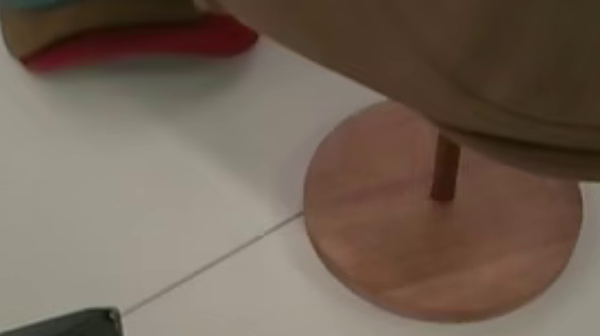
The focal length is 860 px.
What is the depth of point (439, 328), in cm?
39.0
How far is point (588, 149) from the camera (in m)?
0.239
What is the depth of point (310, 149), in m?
0.448
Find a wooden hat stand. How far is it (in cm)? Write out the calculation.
Location: (437, 232)
Endpoints: (308, 170), (555, 279)
Apparent size = sqrt((555 - 308)^2 + (279 - 170)^2) = 270 px
Real size: about 13.0 cm
Distance from the camera = focal length * real size / apparent size = 860 * 13.0 / 270 = 41.4 cm
